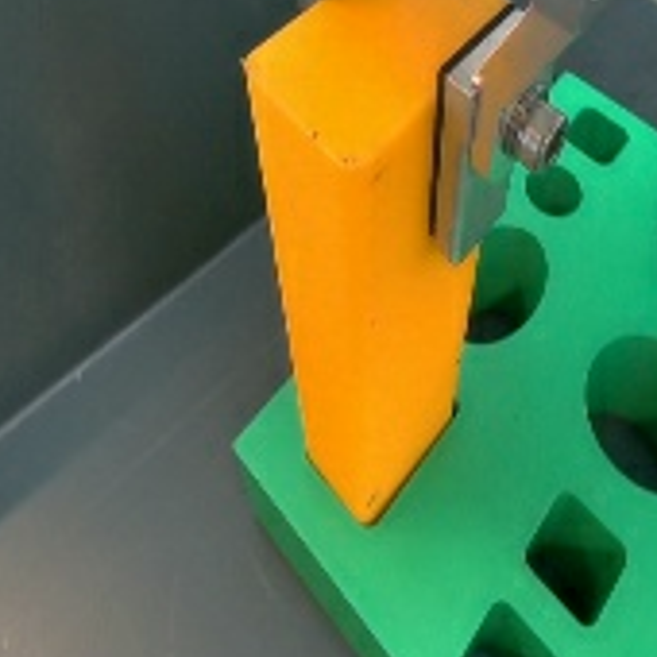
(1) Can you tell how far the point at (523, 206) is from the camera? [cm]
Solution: It's roughly 27.2 cm from the lens.
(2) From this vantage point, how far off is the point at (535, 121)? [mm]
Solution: The camera is 112 mm from the point at (535, 121).
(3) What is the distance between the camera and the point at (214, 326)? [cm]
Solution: About 31.4 cm.
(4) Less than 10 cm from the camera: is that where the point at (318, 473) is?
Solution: No.
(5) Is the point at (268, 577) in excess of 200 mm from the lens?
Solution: Yes.
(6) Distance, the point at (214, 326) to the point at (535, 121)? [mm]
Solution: Close to 227 mm.
